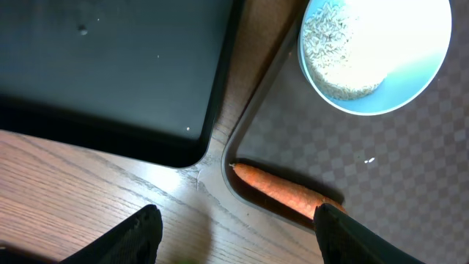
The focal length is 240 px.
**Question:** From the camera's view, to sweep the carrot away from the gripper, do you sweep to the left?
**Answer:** no

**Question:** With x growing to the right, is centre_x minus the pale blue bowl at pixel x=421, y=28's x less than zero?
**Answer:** yes

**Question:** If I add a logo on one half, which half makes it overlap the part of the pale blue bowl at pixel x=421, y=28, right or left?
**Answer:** right

